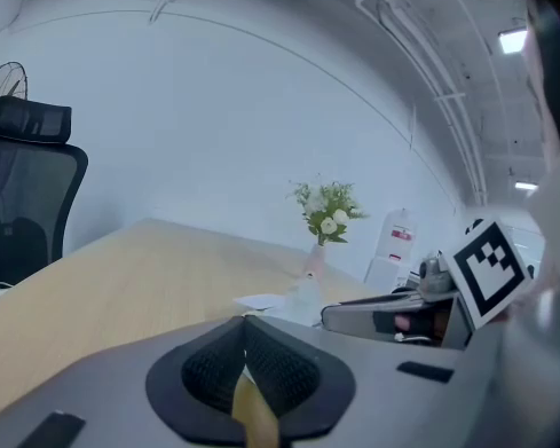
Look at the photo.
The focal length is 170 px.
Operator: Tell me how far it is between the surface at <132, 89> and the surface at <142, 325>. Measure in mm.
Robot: around 1160 mm
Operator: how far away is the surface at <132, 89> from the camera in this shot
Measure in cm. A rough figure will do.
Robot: around 60 cm
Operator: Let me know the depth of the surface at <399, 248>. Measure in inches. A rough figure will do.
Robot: around 57 in
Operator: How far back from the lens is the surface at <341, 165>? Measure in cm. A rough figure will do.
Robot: around 126 cm
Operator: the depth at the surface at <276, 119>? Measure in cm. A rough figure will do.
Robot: around 100 cm
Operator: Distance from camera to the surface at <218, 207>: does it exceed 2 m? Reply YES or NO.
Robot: NO
